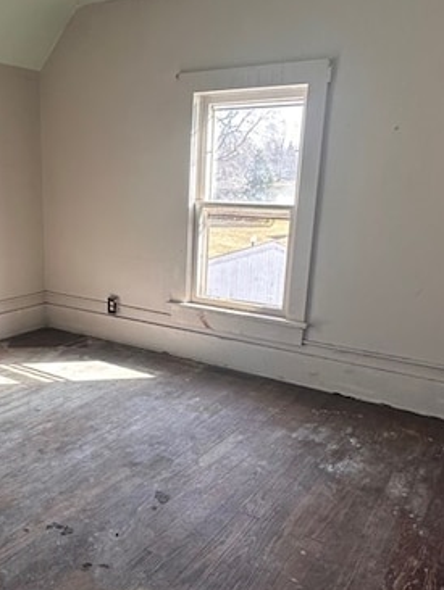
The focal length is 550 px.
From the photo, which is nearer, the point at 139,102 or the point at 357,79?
the point at 357,79

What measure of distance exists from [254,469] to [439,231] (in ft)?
5.38

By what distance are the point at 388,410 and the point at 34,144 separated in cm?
333

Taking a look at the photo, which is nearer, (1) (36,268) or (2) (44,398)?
(2) (44,398)

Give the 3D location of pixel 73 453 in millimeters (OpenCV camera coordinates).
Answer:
(-755, 801, 2613)

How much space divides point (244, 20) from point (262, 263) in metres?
1.50

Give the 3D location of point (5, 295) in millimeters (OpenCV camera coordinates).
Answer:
(-1816, 15, 4342)

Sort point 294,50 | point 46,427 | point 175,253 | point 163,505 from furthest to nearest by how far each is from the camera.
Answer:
1. point 175,253
2. point 294,50
3. point 46,427
4. point 163,505

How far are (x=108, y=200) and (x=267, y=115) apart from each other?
1.37 meters

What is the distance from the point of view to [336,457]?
2789mm

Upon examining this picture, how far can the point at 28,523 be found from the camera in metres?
2.04

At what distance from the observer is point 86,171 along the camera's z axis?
429 cm

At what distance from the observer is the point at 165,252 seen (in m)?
4.08

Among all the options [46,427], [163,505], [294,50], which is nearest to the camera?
[163,505]

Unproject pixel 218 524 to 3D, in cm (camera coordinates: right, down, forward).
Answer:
(-3, 93, 216)

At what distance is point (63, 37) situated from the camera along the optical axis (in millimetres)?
4183

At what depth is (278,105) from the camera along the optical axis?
3560mm

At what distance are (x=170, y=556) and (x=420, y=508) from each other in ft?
3.67

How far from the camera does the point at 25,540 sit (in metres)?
1.94

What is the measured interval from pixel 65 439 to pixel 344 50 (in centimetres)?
263

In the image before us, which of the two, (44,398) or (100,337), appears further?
(100,337)

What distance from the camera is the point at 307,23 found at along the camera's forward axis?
11.0 ft

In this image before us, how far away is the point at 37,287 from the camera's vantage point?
465cm
